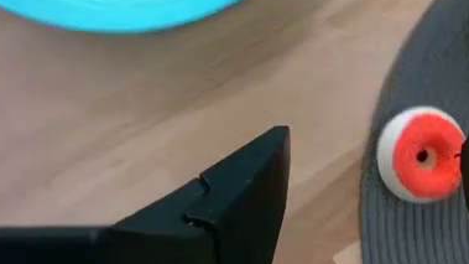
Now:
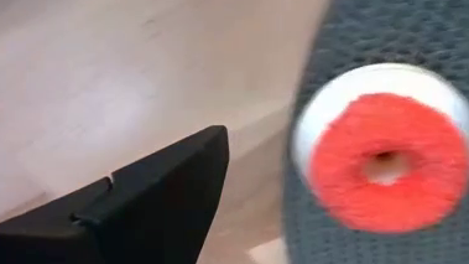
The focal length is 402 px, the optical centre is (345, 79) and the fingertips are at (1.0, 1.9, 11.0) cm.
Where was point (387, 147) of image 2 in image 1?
[426, 144]
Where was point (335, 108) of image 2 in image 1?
[402, 124]
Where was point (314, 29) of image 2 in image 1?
[376, 100]
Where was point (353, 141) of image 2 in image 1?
[412, 140]
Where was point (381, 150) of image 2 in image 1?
[426, 143]
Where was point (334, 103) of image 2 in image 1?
[400, 123]
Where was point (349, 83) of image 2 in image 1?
[404, 114]
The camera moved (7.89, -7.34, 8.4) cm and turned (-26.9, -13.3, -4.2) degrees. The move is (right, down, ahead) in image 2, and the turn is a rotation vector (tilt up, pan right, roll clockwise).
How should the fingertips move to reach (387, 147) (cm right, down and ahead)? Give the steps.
Same point in image 1: (426, 144)
Lens distortion: small
Corrected for the turn = (426, 144) rotated by (26.9, 13.3, 4.2) degrees = (538, -42)
Disparity in y = -42 - 147 = -189 px
Pixels from centre = -42 - 79 = -121 px
Depth = (focal length · move down - pixels from centre · move ahead) / disparity = (402 · (-7.34) - (-121) · 8.4) / (-189) = (-2950.68 - (-1016.4)) / (-189) = -1934.28 / (-189) = 10.2 cm
Right of the camera = (x - centre x) · depth / focal length = (387 - 345) · 10.2 / 402 = 1.1 cm
Down from the camera = (y - centre y) · depth / focal length = (147 - 79) · 10.2 / 402 = 1.7 cm
Offset = (right, down, depth) - fingertips = (1.1, 1.7, 10.2) - (1.0, 1.9, 11.0) = (0.1, -0.2, -0.8) cm
Between the fingers? yes
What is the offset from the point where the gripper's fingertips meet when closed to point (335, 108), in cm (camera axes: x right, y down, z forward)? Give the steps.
Same point in image 1: (402, 124)
Lens distortion: small
Corrected for the turn = (402, 124) rotated by (26.9, 13.3, 4.2) degrees = (514, -67)
Disparity in x = 514 - 335 = 179 px
Pixels from centre = 514 - 345 = 169 px
Depth = (focal length · move right - pixels from centre · move ahead) / disparity = (402 · 7.89 - 169 · 8.4) / 179 = (3171.78 - 1419.6) / 179 = 1752.18 / 179 = 9.8 cm
Right of the camera = (x - centre x) · depth / focal length = (335 - 345) · 9.8 / 402 = -0.2 cm
Down from the camera = (y - centre y) · depth / focal length = (108 - 79) · 9.8 / 402 = 0.7 cm
Offset = (right, down, depth) - fingertips = (-0.2, 0.7, 9.8) - (1.0, 1.9, 11.0) = (-1.2, -1.2, -1.2) cm
Between the fingers? maybe
